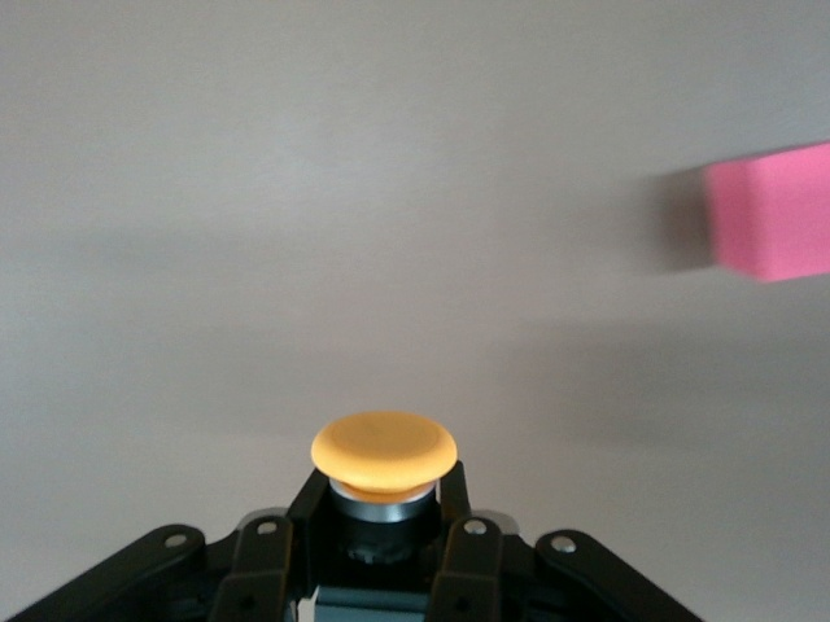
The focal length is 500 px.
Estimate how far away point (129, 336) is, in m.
0.390
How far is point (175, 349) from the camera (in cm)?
38.5
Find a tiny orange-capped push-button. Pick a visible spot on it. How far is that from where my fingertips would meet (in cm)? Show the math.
Where the fingertips would meet: at (387, 506), depth ≈ 16.4 cm
Tiny orange-capped push-button: at (384, 456), depth ≈ 12.4 cm
Forward = object depth - fingertip depth = 12.4 - 16.4 = -4.0 cm
Right of the fingertips ≈ 0.2 cm
Down from the fingertips ≈ -2.8 cm
Distance = √(forward² + right² + down²) = √((-4.0)² + 0.2² + (-2.8)²) = 4.9 cm
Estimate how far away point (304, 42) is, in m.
0.311
